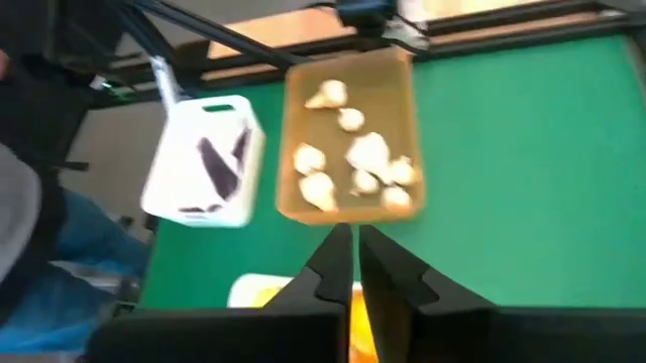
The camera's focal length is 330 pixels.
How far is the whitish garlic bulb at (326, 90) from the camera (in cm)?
54.6
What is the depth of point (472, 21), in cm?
54.5
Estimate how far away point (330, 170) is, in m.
0.504
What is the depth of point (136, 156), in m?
1.749
